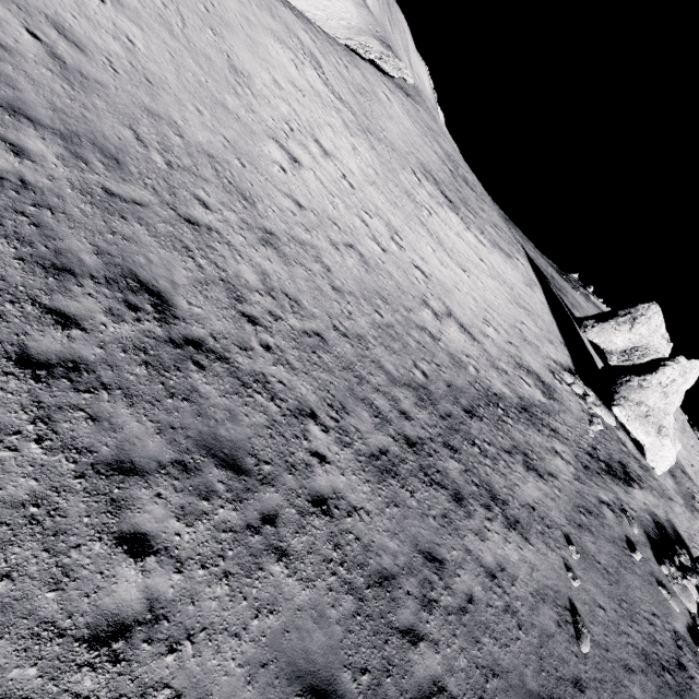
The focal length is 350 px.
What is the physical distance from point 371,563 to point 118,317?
24.8ft

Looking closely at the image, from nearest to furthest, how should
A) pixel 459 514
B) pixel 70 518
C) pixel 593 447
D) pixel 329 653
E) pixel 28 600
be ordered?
1. pixel 28 600
2. pixel 70 518
3. pixel 329 653
4. pixel 459 514
5. pixel 593 447

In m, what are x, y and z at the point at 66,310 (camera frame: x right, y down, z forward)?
(-5.20, -0.71, 6.41)

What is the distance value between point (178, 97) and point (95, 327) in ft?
32.5

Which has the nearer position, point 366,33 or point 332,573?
point 332,573

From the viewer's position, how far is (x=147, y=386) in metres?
6.70

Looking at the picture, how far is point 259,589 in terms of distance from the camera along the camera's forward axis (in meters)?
6.05

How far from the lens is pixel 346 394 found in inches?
412

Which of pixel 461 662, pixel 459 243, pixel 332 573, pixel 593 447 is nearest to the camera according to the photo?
pixel 332 573

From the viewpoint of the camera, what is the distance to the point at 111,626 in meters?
4.62

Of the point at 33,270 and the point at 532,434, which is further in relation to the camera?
the point at 532,434

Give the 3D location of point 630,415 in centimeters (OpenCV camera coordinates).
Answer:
(1773, 417, 2203)

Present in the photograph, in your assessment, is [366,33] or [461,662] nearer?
[461,662]

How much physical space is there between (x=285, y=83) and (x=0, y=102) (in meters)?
13.8

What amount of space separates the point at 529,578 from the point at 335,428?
7787 millimetres

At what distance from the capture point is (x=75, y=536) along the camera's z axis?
486cm

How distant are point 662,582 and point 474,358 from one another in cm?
1222

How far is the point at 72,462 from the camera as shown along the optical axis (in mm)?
5273

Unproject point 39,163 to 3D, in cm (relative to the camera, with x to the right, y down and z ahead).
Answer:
(-663, -399, 749)

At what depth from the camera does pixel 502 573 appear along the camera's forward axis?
10.2m

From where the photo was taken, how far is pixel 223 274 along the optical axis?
9.78 m

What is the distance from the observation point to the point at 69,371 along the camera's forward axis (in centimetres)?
593

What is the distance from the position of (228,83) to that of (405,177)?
41.2ft
